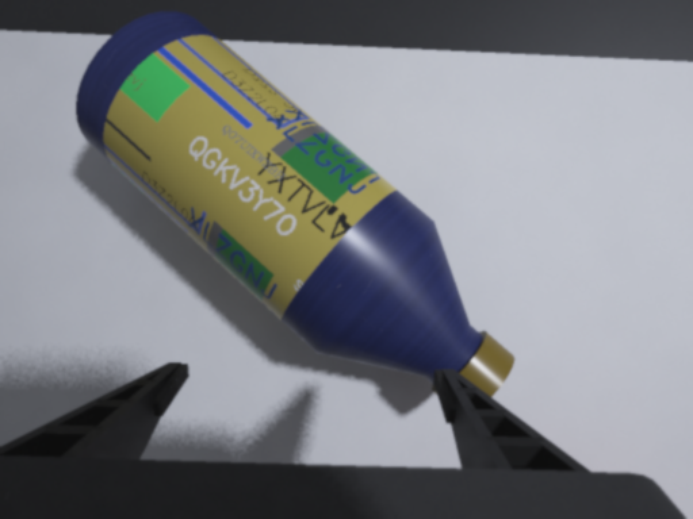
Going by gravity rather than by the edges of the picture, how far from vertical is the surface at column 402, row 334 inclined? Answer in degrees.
58
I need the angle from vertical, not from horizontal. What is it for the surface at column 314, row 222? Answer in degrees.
84
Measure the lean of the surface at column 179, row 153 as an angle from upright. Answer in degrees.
74
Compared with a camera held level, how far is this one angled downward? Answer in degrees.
83
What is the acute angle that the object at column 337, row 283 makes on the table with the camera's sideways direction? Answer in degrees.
42
